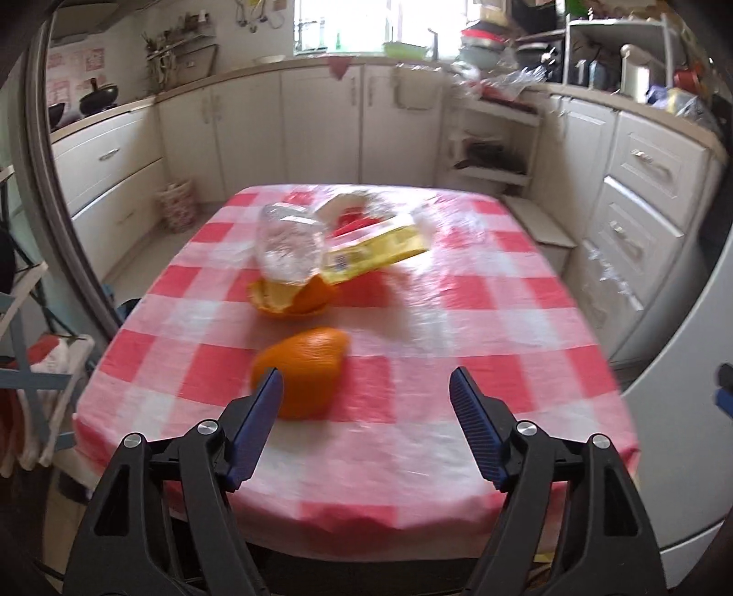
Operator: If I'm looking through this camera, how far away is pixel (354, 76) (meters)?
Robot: Around 0.940 m.
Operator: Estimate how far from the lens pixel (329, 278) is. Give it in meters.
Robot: Roughly 0.258 m from the viewpoint.
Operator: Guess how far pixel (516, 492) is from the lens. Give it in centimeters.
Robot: Depth: 4.7 cm.
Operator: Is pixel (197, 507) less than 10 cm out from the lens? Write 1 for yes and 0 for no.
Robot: 1
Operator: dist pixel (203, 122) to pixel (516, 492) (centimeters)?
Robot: Somewhere around 159.6 cm.
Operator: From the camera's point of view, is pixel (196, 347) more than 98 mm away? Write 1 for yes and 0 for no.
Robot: 1
